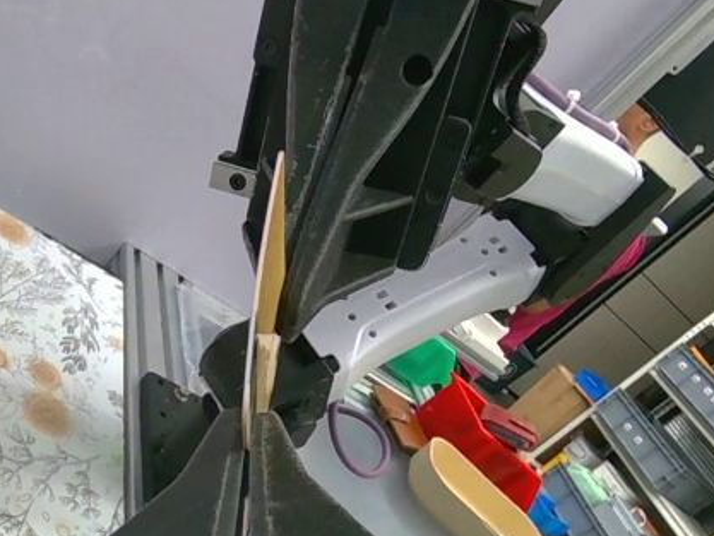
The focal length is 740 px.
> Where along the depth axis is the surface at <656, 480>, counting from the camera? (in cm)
Roughly 415.1 centimeters.
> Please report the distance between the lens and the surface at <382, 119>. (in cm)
About 19.8 centimeters from the camera.
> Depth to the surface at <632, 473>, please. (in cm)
The surface at <632, 473> sits about 422.2 centimeters away.
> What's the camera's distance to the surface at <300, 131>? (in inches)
Depth: 7.6 inches.
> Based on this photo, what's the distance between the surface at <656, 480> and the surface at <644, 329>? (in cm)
roughly 117.2 centimeters
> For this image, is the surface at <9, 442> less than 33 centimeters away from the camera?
no
